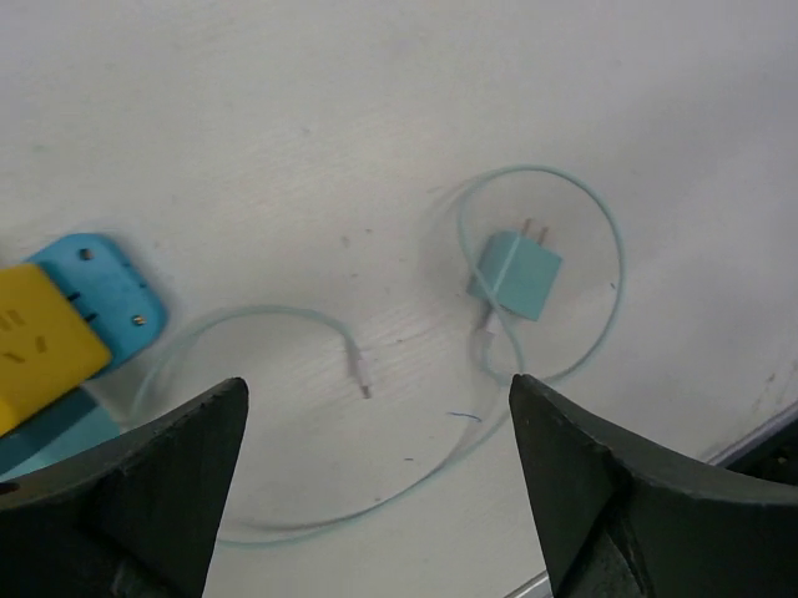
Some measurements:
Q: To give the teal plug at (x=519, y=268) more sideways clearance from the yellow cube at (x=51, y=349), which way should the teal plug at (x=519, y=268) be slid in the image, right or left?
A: right
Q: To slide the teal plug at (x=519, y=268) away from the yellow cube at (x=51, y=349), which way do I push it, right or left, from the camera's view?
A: right
